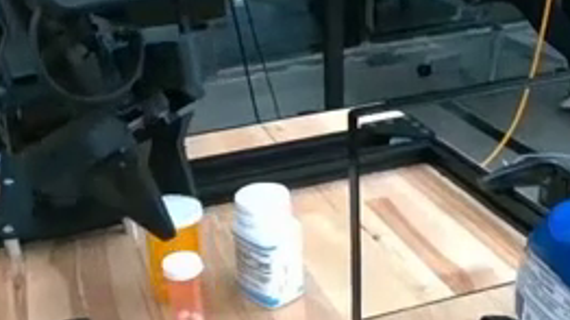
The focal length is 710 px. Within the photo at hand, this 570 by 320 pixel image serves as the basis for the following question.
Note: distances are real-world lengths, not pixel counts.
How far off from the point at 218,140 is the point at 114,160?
36.7 cm

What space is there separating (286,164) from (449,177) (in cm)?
16.3

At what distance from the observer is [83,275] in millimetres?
582

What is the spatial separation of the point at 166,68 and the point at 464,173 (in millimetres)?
339

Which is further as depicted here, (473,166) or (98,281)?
(473,166)

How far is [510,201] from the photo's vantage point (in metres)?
0.633

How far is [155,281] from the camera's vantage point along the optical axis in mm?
541

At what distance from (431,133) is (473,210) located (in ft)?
0.466

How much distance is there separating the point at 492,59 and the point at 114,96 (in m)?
3.491

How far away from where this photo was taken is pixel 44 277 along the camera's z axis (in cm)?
58.0

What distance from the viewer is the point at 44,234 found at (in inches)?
24.67

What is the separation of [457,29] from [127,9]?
358.8cm

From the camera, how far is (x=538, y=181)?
0.659m

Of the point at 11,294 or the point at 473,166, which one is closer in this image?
the point at 11,294

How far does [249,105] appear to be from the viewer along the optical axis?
3.345 meters

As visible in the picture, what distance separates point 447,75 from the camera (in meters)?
3.660

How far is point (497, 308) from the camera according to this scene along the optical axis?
44.3 centimetres

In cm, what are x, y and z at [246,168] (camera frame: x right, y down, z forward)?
(-4.1, 1.0, 72.8)

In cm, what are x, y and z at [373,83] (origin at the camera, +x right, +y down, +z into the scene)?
(42.0, -36.3, 355.7)

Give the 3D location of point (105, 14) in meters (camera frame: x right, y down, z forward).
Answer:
(-0.108, -0.086, 0.422)
